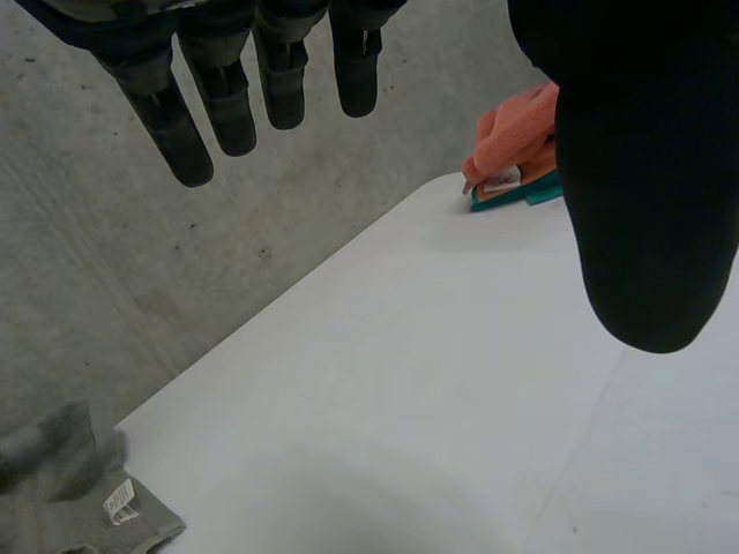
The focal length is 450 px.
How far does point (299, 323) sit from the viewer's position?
0.610 meters

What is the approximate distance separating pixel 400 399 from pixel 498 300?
145 millimetres

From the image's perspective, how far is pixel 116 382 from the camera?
59.5cm

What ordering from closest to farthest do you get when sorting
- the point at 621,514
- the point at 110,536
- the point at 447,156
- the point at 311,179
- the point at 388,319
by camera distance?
the point at 621,514 → the point at 110,536 → the point at 388,319 → the point at 311,179 → the point at 447,156

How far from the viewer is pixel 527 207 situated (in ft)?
2.016

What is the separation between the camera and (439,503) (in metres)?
0.274

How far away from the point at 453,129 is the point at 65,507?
976mm

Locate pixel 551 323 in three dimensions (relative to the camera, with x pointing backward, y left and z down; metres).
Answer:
(-0.377, -0.151, 0.036)

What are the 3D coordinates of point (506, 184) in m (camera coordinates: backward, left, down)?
(-0.614, -0.184, -0.132)

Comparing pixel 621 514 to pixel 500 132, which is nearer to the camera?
pixel 621 514

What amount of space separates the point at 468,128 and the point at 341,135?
0.401 meters

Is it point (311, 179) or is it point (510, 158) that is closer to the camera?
point (510, 158)

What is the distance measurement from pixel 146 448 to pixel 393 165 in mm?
670

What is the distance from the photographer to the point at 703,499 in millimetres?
212

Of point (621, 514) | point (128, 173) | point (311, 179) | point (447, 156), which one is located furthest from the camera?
point (447, 156)

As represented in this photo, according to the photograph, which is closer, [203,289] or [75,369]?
[75,369]

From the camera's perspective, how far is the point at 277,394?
470mm

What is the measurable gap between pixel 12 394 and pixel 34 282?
0.132m

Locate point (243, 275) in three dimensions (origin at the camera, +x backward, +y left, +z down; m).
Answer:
(-0.714, 0.201, -0.009)

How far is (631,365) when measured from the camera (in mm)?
303

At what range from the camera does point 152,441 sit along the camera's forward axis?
505 millimetres

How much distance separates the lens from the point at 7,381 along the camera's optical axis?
1.708 feet

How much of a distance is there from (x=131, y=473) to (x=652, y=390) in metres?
0.481
